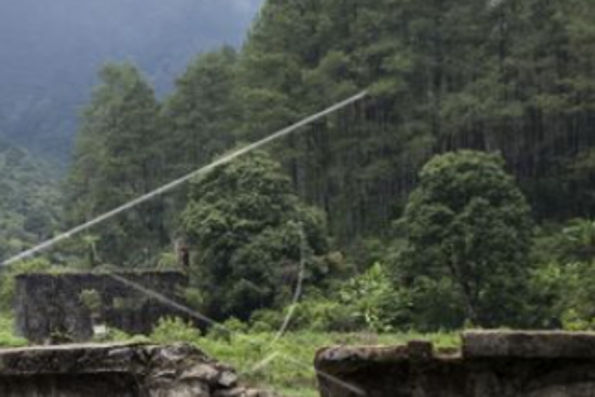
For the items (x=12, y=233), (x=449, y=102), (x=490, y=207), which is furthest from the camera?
(x=449, y=102)

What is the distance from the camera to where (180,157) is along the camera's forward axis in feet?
120

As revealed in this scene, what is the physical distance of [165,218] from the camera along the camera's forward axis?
3588cm

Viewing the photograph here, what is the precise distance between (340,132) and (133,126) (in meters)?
7.75

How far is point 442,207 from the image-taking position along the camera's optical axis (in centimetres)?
2229

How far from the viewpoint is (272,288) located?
25.2 metres

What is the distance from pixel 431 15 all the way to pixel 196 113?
975 centimetres

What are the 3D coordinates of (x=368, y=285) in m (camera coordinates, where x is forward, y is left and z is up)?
(24.93, -1.92, -2.41)

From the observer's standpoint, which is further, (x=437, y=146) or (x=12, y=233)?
(x=437, y=146)

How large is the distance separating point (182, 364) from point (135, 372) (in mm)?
244

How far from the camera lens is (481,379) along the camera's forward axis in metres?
4.02

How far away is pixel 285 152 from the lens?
103ft

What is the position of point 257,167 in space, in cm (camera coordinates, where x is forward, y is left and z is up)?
(2593, 117, 89)

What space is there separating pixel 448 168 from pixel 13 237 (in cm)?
1229

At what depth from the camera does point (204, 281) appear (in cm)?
2557

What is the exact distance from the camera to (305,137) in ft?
106

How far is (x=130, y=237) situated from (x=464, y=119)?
13.3m

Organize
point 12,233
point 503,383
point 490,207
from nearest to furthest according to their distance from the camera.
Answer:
point 503,383
point 490,207
point 12,233

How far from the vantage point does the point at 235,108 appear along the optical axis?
36203 mm

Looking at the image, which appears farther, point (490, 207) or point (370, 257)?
point (370, 257)

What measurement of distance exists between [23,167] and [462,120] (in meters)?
15.9

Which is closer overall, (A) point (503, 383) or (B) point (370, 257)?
(A) point (503, 383)

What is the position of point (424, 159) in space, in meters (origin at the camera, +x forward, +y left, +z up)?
(31.98, -4.31, 1.30)
